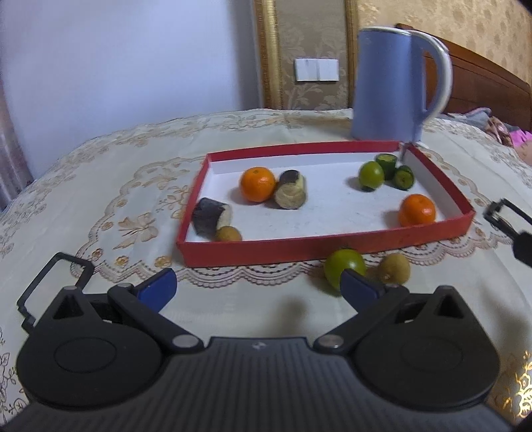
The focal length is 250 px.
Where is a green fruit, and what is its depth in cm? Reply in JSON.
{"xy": [340, 260], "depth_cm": 18.1}
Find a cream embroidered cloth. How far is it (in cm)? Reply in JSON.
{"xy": [109, 204], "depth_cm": 33.0}
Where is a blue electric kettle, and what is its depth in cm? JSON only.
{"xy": [390, 108], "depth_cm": 36.3}
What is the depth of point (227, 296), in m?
0.197
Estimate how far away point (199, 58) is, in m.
0.810
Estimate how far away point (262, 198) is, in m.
0.285
